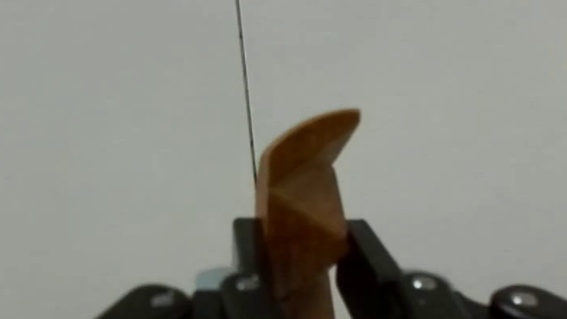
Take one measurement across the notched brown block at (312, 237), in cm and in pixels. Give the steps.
Real size ≈ 2.2 cm
Edges: (263, 233), (345, 240)
Size in the image = √((345 - 263)² + (240 - 233)²) = 82 px
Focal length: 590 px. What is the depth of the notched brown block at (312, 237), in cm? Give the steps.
Distance = focal length · real size / size in the image = 590 · 2.2 / 82 = 15.8 cm
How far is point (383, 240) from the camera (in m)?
0.32
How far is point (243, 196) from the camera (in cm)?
31.7
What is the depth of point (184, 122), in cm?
31.1
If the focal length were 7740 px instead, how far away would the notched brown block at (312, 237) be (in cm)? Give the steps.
Distance = focal length · real size / size in the image = 7740 · 2.2 / 82 = 207.7 cm
